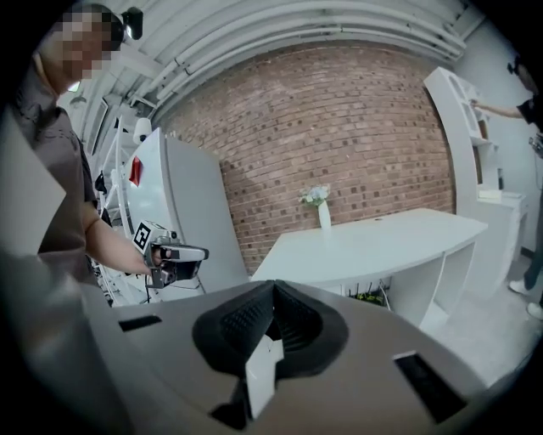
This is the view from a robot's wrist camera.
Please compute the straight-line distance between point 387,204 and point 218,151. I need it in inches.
58.2
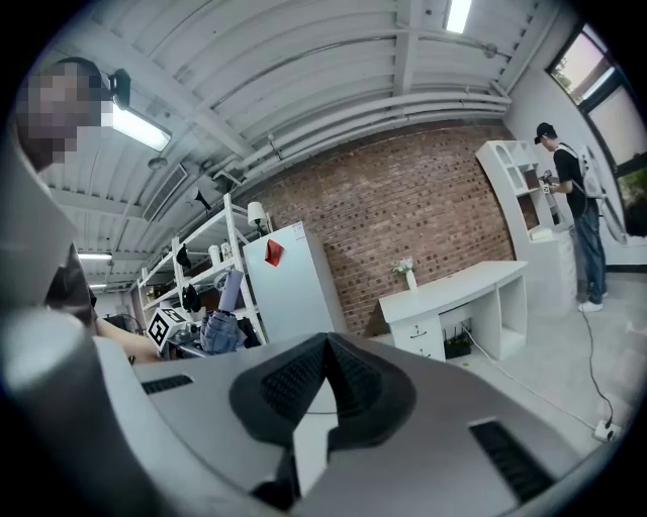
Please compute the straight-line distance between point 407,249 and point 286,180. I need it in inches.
63.3
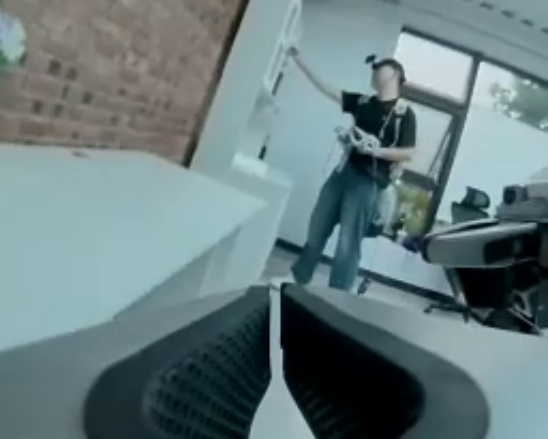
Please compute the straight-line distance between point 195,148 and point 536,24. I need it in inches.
136.6
